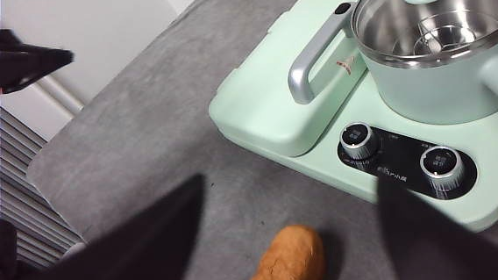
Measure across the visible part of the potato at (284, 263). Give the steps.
Physical size ≈ 6.0 cm
Opposite edges: (259, 263), (323, 263)
Size in the image = 323 − 259 = 64 px
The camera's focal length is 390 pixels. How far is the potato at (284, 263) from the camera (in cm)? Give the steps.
Depth = focal length × physical size / size in the image = 390 × 6.0 / 64 = 36.6 cm
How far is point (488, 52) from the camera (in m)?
0.313
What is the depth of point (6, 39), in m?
0.341
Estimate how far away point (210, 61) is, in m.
0.774
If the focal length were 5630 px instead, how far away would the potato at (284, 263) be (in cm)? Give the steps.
Depth = focal length × physical size / size in the image = 5630 × 6.0 / 64 = 527.8 cm
